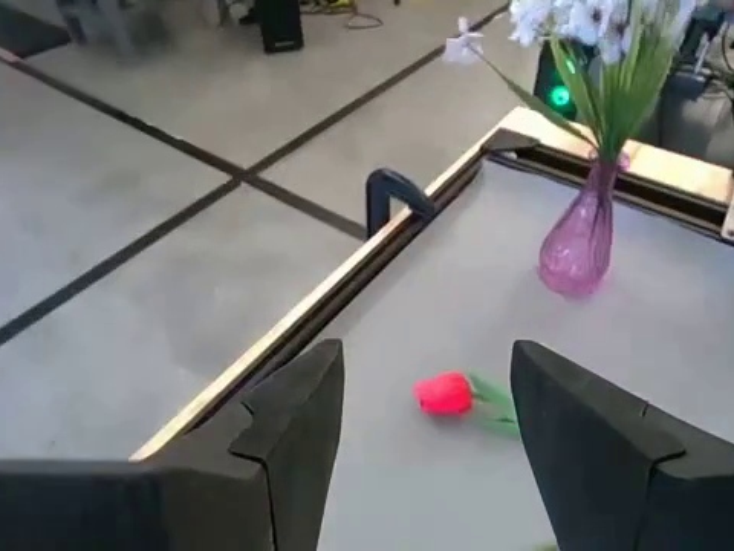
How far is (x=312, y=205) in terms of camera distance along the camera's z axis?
7.128ft

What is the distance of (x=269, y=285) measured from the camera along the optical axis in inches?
71.78

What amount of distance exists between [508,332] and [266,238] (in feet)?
5.42

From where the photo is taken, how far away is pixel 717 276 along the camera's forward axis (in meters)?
0.49

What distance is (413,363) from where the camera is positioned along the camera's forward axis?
1.472 ft

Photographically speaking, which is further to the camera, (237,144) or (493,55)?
(493,55)

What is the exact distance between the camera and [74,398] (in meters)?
1.51

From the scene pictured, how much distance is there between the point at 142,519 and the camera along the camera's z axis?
0.04 meters

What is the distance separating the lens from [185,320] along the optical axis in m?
1.72

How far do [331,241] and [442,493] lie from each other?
1.66m

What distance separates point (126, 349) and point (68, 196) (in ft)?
3.46

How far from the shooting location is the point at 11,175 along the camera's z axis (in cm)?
243.8

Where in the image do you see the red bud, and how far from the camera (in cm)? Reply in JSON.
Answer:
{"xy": [442, 394], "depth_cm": 39.4}

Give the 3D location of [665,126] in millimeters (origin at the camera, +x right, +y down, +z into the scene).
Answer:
(1564, -780, 2511)

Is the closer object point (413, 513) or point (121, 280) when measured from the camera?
point (413, 513)

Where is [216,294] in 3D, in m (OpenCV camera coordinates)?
(-0.536, 0.069, 1.795)

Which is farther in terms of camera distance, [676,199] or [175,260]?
[175,260]

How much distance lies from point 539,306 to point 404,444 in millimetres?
198
